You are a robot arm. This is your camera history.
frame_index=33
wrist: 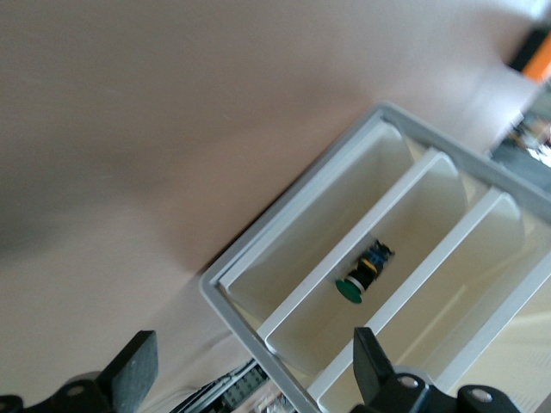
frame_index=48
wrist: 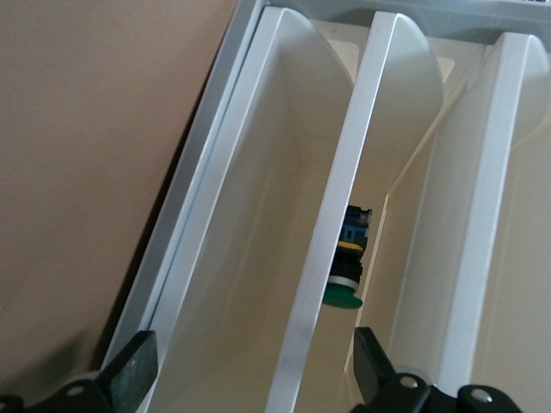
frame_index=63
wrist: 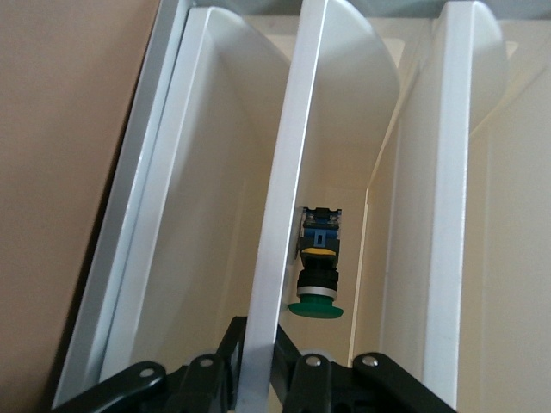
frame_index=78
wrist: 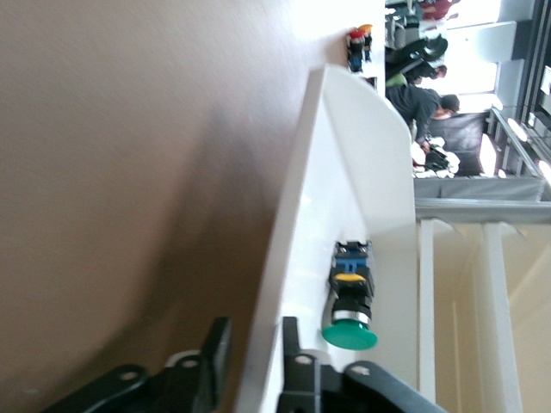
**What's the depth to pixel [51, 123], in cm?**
13.8

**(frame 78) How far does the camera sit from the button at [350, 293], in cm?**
26.5

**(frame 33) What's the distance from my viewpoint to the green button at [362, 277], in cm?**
39.3

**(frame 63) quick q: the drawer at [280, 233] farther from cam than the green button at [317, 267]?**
no

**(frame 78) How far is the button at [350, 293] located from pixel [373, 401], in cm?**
17.0

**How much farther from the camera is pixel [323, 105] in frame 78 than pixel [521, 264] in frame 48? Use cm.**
5.3

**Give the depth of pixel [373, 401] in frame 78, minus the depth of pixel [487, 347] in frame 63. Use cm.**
-12.6

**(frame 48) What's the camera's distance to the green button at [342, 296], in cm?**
23.5

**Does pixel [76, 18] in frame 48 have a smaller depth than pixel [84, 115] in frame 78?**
yes

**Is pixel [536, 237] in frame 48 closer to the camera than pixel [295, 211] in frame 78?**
no

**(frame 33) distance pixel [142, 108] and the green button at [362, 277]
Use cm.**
30.3

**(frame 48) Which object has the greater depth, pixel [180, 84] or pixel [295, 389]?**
pixel [180, 84]

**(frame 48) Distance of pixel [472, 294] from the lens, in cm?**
14.4

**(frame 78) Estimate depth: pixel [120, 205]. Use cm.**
17.2

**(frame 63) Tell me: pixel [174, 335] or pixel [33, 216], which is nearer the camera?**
pixel [33, 216]

